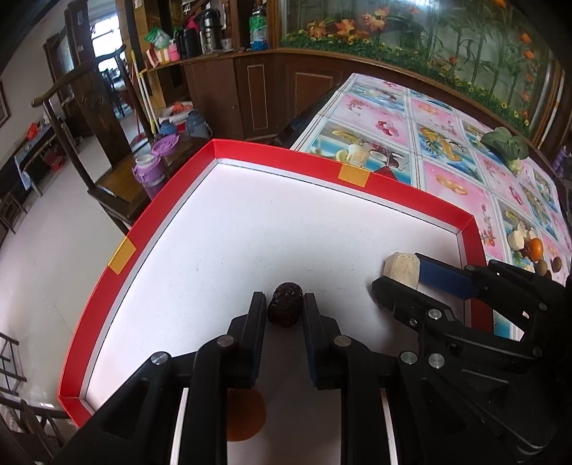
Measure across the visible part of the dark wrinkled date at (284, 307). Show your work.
Real size ≈ 2.6 cm
Endpoints: (277, 326), (295, 283)
Size in pixels = √((295 - 277)² + (326 - 283)²) = 47 px
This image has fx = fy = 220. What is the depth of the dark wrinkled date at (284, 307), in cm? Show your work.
Distance = focal length · real size / size in pixels = 220 · 2.6 / 47 = 12.2 cm
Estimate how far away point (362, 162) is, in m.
0.227
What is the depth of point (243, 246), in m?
0.156
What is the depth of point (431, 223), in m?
0.168
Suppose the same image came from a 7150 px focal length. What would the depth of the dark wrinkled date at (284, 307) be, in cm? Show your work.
Distance = focal length · real size / size in pixels = 7150 · 2.6 / 47 = 395.5 cm
